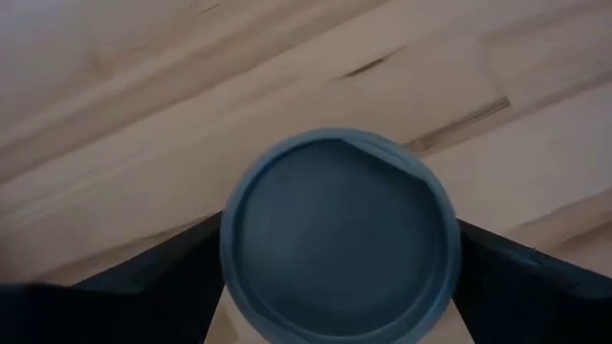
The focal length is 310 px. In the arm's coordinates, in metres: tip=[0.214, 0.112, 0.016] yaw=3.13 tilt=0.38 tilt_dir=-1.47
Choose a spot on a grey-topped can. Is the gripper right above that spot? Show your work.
Grey-topped can: at (339, 234)
Where the gripper would land: (336, 228)
Error right in the image ≈ 0.000 m
Error up in the image ≈ 0.001 m
Image right, in the arm's axes = (cos(yaw), sin(yaw)) = (cos(3.13), sin(3.13)) = (-1.000, 0.012)
Image up, in the arm's axes = (-sin(yaw), cos(yaw)) = (-0.012, -1.000)
Move = error right · image right + error up · image up = 0.000 · (-1.000, 0.012) + 0.001 · (-0.012, -1.000) = (0.000, -0.001) m
New position = tip + move = (0.214, 0.112) + (0.000, -0.001) = (0.214, 0.111) m
Distance to move = √(0.000² + (-0.001)²) = 0.001 m
Lined up (within 0.02 m)? 0.001 < 0.02, so yes
